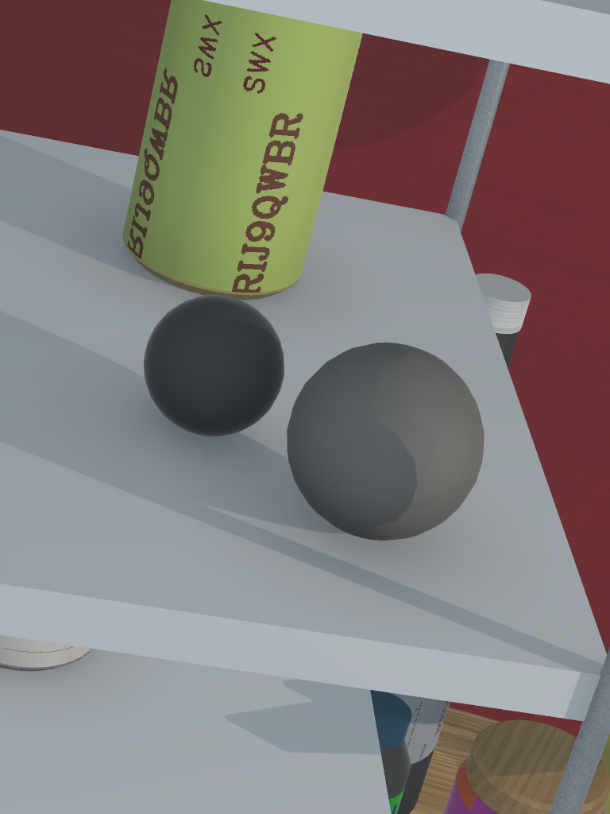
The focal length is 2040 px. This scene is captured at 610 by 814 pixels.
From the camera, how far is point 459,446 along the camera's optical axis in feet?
1.855

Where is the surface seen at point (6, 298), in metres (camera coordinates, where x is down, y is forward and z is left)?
(-0.036, 0.674, 0.099)

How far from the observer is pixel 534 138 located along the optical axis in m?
1.178

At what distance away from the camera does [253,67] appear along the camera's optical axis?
67.0cm

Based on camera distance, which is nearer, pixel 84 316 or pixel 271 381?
pixel 271 381

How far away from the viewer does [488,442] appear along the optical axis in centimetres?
66.4

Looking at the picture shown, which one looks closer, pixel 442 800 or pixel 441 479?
pixel 441 479

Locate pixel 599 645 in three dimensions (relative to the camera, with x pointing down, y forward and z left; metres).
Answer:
(0.067, 0.570, -0.082)

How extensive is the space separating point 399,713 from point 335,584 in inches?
17.71

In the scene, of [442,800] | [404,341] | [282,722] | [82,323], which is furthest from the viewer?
[442,800]

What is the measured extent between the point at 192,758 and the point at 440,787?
0.373m

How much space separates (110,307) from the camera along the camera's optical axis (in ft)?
2.253

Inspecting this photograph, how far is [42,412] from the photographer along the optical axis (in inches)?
24.11

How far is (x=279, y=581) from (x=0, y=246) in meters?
0.206

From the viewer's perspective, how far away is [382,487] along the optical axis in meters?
0.560

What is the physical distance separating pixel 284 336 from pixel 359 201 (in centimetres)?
14.3

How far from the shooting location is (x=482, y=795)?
2.904ft
